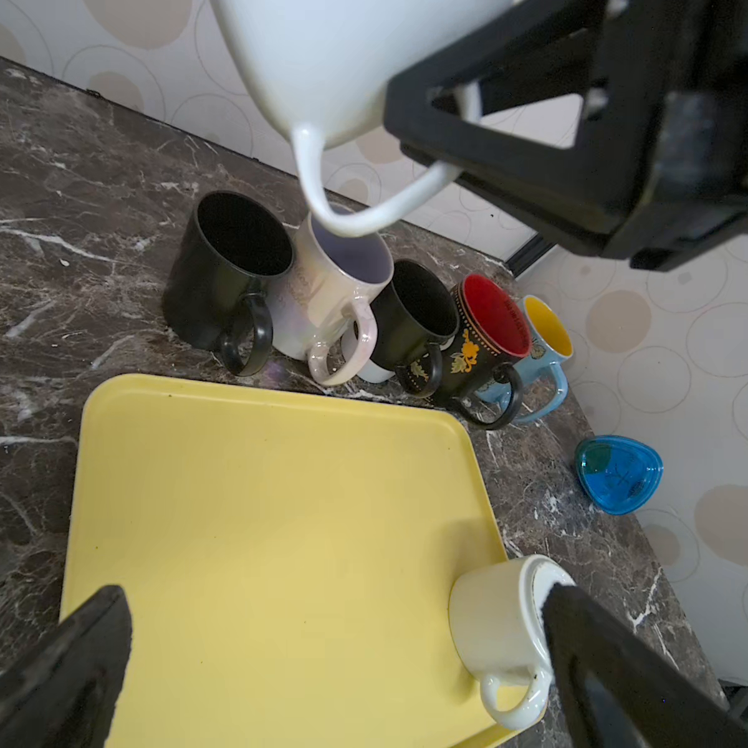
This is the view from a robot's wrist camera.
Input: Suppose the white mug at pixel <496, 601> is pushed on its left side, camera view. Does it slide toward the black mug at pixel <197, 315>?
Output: no
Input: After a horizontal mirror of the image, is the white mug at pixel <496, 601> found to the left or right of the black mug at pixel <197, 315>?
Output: left
